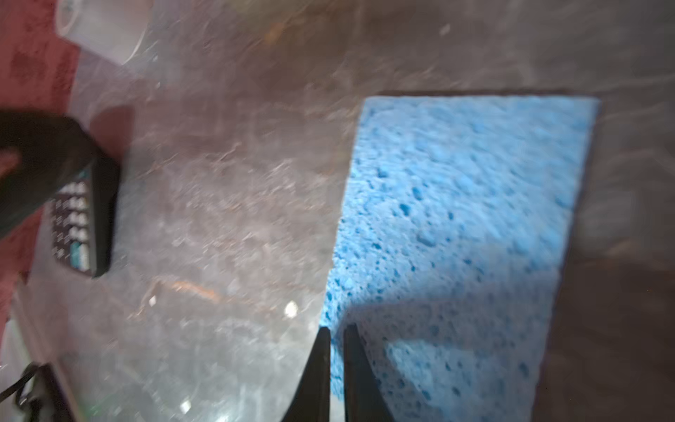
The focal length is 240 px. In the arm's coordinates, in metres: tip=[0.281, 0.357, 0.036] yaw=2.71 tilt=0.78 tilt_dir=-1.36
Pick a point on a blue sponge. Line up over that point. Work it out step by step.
Blue sponge: at (467, 169)
Spot straight below the gripper: (353, 324)
Gap right in the image ≈ 0.052 m
Gap up in the image ≈ 0.060 m
Image right, in the arm's axes = (cos(yaw), sin(yaw)) = (cos(2.71), sin(2.71)) = (-0.908, 0.418)
Image up, in the arm's axes = (-sin(yaw), cos(yaw)) = (-0.418, -0.908)
Move = gap right × image right + gap up × image up = 0.052 × (-0.908, 0.418) + 0.060 × (-0.418, -0.908) = (-0.072, -0.033) m
New position = tip + move = (0.281, 0.357) + (-0.072, -0.033) = (0.209, 0.324) m
Distance to move = √((-0.072)² + (-0.033)²) = 0.079 m
Lined up to begin with (within 0.02 m)? 0.079 ≥ 0.02, so no
